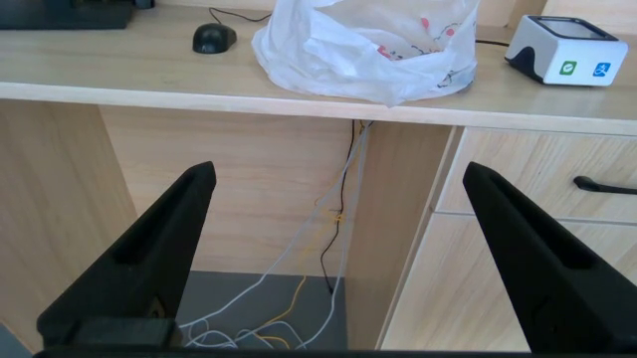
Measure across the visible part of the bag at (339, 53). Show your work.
True span ≈ 27.1 cm
Opposite edges: (255, 53), (475, 53)
Span in the image = 475 − 255 = 220 px
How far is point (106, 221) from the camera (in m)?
0.969
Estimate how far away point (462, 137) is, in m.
0.383
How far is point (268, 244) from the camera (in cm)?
120.4
